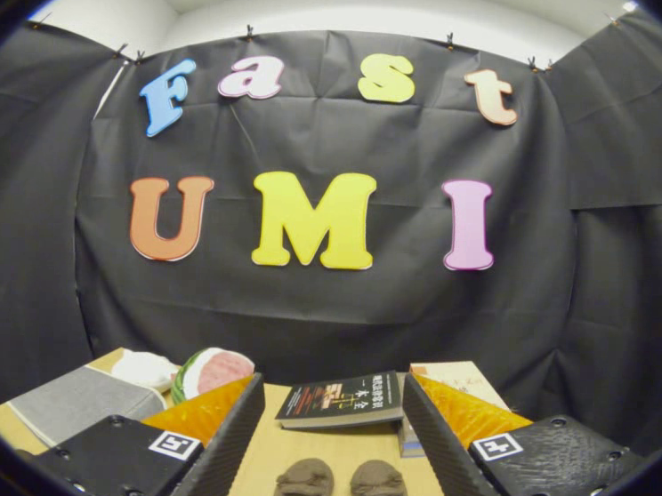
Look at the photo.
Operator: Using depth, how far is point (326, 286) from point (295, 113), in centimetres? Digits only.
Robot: 63.2
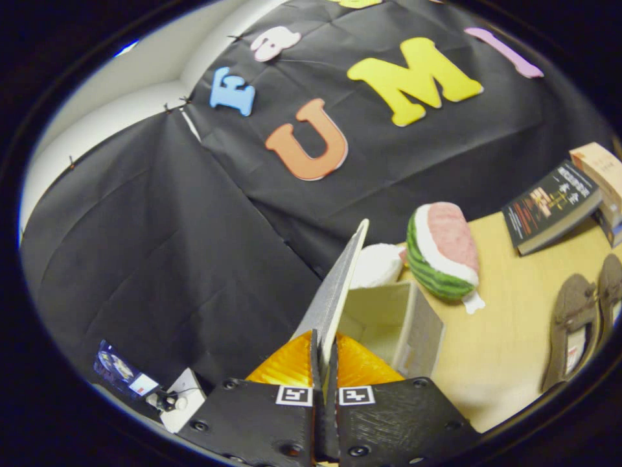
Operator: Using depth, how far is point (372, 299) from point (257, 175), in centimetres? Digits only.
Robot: 81.5
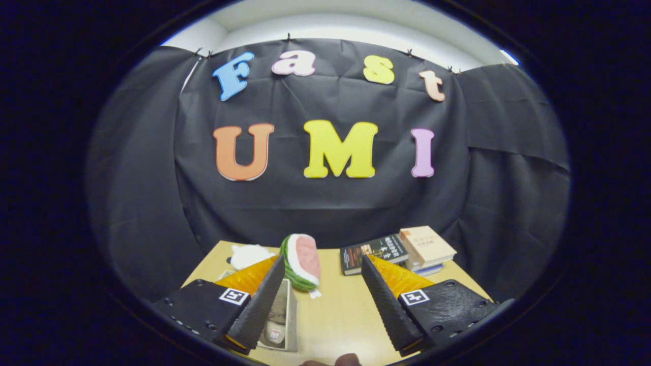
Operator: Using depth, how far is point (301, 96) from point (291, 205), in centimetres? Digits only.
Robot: 63.2
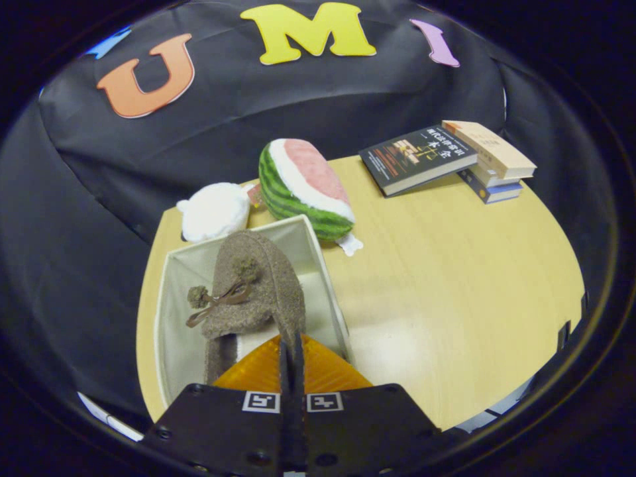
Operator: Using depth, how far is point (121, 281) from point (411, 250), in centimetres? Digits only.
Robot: 99.5
